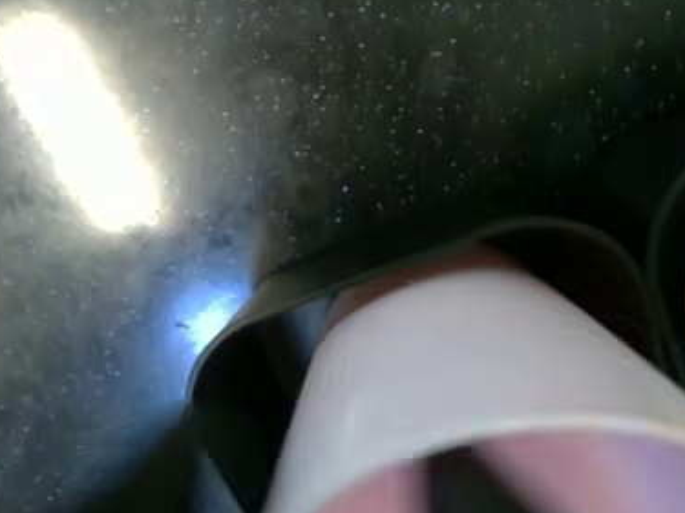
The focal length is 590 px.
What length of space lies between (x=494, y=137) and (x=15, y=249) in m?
0.119

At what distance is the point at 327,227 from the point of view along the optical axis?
143 millimetres

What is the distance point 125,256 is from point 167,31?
0.054 meters

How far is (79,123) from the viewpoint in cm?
13.2

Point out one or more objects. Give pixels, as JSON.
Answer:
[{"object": "pink cup", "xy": [514, 387]}]

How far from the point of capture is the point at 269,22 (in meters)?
0.130

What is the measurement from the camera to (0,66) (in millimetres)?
126

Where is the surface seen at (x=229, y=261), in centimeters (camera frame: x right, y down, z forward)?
(-2.8, 0.1, 14.4)

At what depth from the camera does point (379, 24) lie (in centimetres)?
13.2

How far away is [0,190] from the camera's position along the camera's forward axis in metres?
0.136

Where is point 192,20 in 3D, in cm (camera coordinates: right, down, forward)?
(-3.4, -5.3, 13.0)

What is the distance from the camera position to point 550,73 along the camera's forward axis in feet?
0.448

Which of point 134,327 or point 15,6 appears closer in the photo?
point 15,6

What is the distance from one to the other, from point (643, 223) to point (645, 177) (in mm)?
12

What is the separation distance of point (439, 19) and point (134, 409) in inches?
4.89

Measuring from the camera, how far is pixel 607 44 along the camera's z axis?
0.135 m
